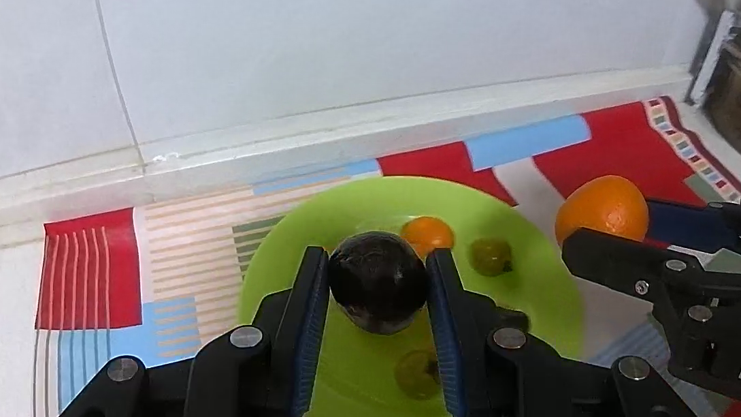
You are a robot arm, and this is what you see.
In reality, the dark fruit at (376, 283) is 2.5 cm wide.
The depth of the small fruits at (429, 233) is 27.4 cm.
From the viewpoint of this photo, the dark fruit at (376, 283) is 10.3 cm away.
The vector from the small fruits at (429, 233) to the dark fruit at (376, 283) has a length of 17.5 cm.
